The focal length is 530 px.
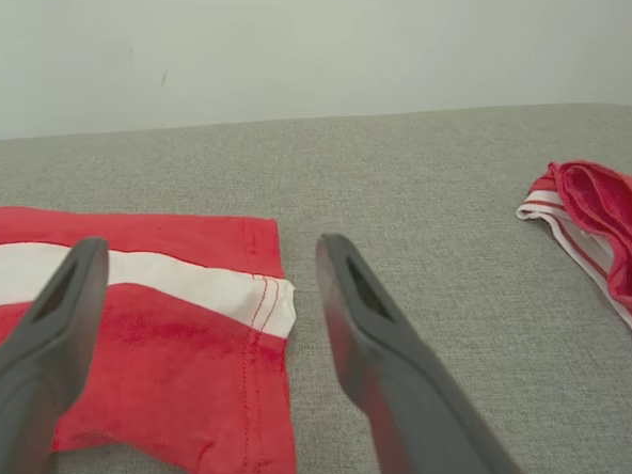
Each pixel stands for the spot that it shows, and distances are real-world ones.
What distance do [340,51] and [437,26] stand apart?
0.109m

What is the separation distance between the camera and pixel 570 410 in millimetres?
216

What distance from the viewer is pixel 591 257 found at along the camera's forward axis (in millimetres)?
285

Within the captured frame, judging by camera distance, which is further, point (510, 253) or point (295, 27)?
point (295, 27)

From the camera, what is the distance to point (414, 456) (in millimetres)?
67

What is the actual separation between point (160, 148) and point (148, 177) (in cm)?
6.0

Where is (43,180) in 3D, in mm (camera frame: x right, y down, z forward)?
(-200, -42, 355)

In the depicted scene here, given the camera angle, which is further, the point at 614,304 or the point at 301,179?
the point at 301,179

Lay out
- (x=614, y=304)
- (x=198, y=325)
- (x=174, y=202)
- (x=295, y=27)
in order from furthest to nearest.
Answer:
(x=295, y=27)
(x=174, y=202)
(x=614, y=304)
(x=198, y=325)

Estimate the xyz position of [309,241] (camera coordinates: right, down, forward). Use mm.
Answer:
(-5, 2, 294)

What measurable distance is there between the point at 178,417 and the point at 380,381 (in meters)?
0.120

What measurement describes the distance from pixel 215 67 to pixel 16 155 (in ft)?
0.907

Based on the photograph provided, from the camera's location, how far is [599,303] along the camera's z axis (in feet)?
0.857

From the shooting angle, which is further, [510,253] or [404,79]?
[404,79]

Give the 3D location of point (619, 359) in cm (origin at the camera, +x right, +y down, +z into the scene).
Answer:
(12.5, 5.1, 23.6)

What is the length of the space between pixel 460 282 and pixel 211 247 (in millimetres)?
124

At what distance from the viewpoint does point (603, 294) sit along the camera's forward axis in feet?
0.872

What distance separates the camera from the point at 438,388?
0.076 meters

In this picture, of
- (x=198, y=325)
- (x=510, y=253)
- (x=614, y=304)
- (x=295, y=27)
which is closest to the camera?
(x=198, y=325)

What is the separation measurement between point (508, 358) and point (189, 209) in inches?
7.61

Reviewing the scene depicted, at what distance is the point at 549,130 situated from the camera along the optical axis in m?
0.438

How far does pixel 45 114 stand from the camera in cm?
61.5

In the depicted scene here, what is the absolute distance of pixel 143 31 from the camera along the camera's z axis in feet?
1.887
